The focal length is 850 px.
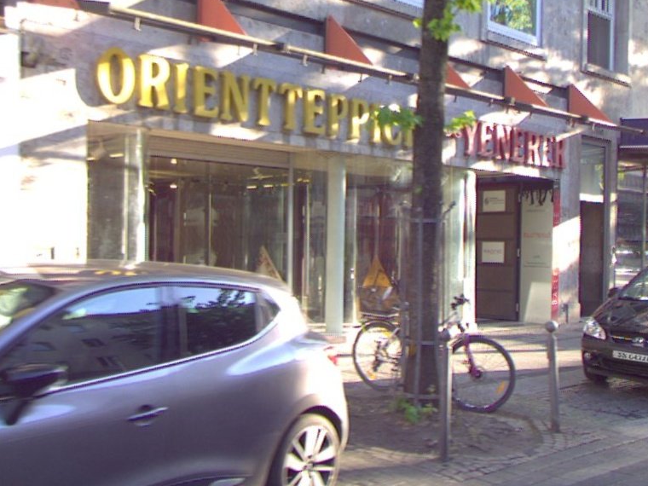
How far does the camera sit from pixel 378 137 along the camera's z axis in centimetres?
1288

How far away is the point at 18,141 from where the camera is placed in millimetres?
8626

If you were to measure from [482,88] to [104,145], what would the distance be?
667 cm

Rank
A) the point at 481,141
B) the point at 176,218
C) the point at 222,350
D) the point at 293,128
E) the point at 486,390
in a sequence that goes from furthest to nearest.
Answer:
the point at 176,218
the point at 481,141
the point at 293,128
the point at 486,390
the point at 222,350

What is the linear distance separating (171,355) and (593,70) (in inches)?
607

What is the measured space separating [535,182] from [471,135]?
9.96 feet

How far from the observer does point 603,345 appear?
32.4ft

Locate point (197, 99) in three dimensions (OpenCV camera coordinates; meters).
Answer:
(-1.58, -1.70, 10.32)

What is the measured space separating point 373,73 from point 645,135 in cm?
822

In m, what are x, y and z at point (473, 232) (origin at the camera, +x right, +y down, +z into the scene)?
(3.01, -0.20, 18.00)

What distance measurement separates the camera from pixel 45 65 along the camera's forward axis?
884cm

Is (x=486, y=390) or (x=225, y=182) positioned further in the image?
(x=225, y=182)

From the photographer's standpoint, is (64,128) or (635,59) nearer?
(64,128)

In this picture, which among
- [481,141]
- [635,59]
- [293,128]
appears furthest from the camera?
[635,59]

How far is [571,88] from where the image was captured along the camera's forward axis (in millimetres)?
17152

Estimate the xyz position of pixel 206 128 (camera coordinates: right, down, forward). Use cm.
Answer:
(-149, -138, 1049)

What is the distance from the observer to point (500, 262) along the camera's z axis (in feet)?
57.5

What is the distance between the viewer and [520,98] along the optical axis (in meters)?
13.0

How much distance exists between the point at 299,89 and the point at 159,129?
83.2 inches

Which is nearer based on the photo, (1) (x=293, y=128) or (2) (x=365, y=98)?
(1) (x=293, y=128)

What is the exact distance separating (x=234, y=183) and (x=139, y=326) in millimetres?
14302

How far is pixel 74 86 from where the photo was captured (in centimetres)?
911

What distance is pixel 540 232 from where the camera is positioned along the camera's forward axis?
17.0 metres
